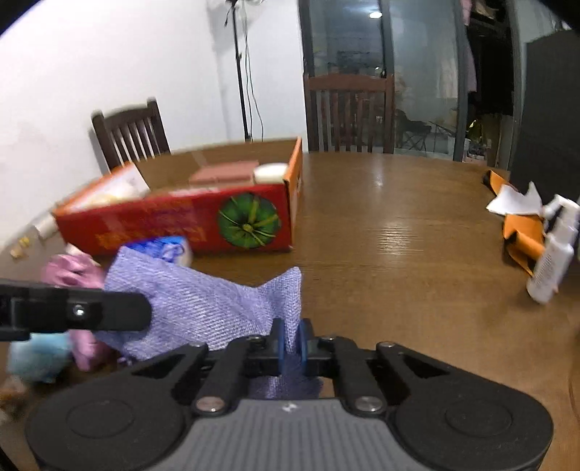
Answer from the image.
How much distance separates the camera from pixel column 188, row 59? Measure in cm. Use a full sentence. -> Pixel column 188, row 59 appears at a camera distance of 114.7 centimetres.
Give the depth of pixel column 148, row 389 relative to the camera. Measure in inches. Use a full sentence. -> Pixel column 148, row 389 sits 2.3 inches from the camera.
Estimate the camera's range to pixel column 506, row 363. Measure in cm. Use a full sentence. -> Looking through the camera, pixel column 506, row 363 is about 13.1 centimetres away.
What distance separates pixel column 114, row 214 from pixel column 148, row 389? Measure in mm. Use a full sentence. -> The estimated distance from pixel column 148, row 389 to pixel column 114, row 214 is 253 millimetres.
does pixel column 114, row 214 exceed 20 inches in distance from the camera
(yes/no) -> No
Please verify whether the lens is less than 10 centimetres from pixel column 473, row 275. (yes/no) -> No
